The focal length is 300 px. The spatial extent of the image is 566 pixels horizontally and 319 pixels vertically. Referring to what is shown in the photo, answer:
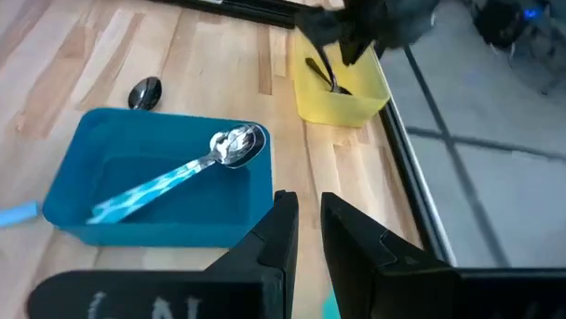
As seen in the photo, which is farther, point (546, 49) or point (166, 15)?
point (546, 49)

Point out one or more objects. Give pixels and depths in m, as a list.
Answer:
- blue-handled spoon (177, 177): 0.308 m

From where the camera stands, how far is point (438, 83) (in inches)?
89.50

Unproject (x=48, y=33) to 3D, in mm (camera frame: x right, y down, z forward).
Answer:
(-339, -183, 437)

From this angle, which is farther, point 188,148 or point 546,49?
point 546,49

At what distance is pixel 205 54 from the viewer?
49.3cm

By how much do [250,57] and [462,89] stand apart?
2330mm

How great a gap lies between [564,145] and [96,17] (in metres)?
2.907

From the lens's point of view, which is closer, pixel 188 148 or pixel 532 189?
pixel 188 148

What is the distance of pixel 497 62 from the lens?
9.029 ft

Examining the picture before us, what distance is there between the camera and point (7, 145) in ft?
1.061

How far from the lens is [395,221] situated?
38.6 cm

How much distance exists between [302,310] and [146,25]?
1.600 feet

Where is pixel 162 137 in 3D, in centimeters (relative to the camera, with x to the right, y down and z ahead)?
(-13.3, -2.4, 33.6)

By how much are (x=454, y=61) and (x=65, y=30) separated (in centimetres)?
285.5

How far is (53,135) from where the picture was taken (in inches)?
13.52

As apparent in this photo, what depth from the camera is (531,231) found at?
1595 millimetres

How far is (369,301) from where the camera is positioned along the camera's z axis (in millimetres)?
65
